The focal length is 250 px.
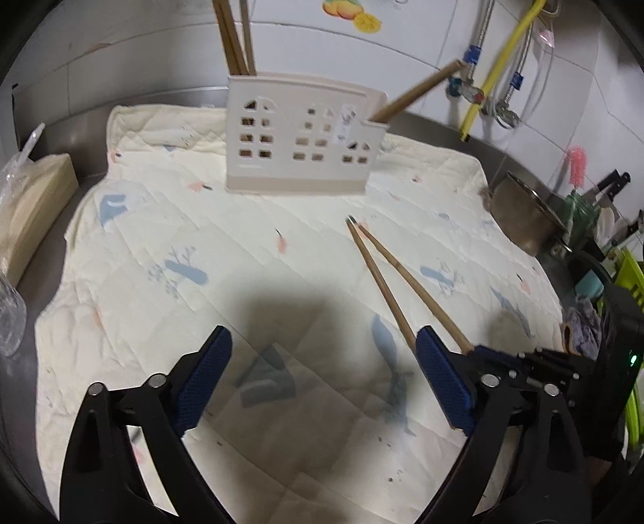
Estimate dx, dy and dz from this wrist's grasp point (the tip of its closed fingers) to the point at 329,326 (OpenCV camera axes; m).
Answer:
(0.005, 0.017, 0.058)

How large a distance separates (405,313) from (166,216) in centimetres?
26.2

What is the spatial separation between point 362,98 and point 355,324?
0.227 m

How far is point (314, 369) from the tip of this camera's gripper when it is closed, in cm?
5.2

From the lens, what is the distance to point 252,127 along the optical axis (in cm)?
22.7

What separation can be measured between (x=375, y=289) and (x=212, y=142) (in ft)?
0.978

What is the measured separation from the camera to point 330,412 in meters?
0.142

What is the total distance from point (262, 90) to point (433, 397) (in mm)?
311

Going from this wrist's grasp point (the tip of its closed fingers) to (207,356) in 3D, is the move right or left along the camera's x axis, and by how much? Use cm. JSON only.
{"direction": "left", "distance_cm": 4.6}

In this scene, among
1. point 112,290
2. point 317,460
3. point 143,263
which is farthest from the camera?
point 143,263

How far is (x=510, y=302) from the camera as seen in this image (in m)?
0.249

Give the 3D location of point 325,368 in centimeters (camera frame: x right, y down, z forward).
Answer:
(0.0, 7.6, 16.4)

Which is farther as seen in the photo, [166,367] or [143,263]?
[143,263]

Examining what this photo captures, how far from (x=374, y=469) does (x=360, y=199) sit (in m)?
0.303

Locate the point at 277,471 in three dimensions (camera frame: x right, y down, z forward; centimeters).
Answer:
(-2.9, 12.7, 10.7)

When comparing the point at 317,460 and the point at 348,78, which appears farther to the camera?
the point at 348,78

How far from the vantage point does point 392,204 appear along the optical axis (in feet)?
1.107

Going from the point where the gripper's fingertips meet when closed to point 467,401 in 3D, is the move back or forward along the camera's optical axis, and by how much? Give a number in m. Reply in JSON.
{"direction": "back", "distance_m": 0.070}

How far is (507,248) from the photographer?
34.2 cm

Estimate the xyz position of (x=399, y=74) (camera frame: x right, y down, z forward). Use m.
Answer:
(0.130, -0.322, 0.326)

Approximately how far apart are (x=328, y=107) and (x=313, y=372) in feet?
0.809

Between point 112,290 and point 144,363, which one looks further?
point 112,290

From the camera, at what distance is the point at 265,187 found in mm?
286

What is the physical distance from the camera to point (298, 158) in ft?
0.879

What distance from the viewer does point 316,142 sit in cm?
25.6

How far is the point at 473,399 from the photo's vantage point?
60 millimetres

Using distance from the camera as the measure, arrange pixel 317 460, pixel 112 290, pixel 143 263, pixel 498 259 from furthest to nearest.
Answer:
1. pixel 498 259
2. pixel 143 263
3. pixel 112 290
4. pixel 317 460
